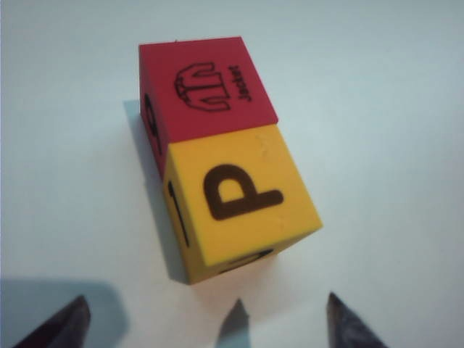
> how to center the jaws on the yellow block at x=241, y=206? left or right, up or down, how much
0.4 inches right / 0.2 inches up
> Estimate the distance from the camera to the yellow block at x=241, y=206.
5.1 inches
